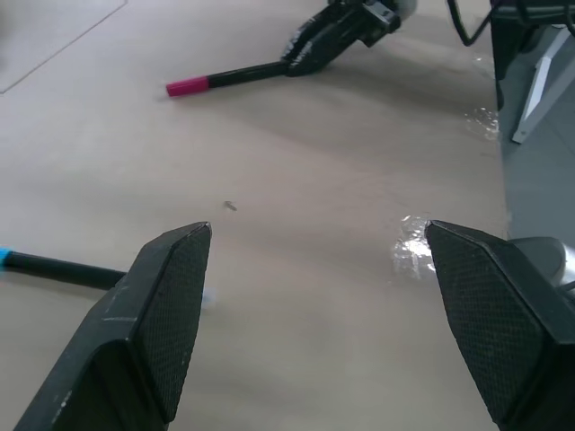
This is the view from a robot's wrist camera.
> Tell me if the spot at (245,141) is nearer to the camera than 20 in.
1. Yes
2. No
1
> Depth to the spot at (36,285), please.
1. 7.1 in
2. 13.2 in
1
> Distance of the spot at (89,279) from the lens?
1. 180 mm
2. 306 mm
1
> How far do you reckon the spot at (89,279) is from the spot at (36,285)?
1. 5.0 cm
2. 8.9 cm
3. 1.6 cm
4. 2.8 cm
4
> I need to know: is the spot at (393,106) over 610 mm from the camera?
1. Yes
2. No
2
